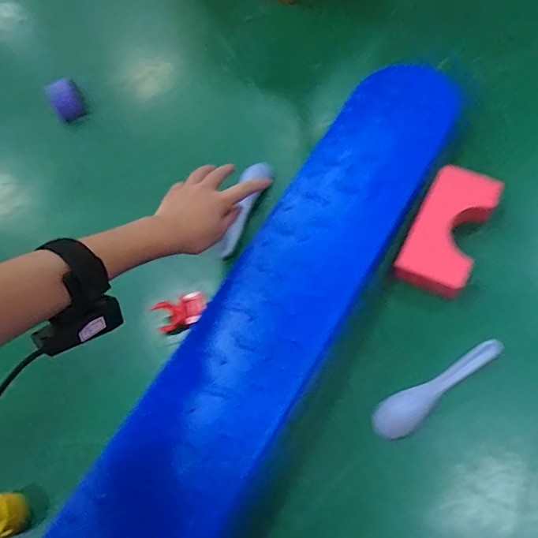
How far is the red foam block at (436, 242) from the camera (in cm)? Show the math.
Edges: (470, 170), (424, 289)
True size across the line of sight ~ 14.5 cm
Apparent size = sqrt((470 - 424)**2 + (289 - 170)**2) = 128 px
Focal length ~ 460 px
Distance from the camera = focal length * true size / apparent size = 460 * 14.5 / 128 = 52.1 cm
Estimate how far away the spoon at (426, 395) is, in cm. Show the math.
Edges: (375, 433), (498, 340)
True size across the line of sight ~ 15.6 cm
Apparent size = sqrt((498 - 375)**2 + (433 - 340)**2) = 154 px
Distance from the camera = focal length * true size / apparent size = 460 * 15.6 / 154 = 46.6 cm
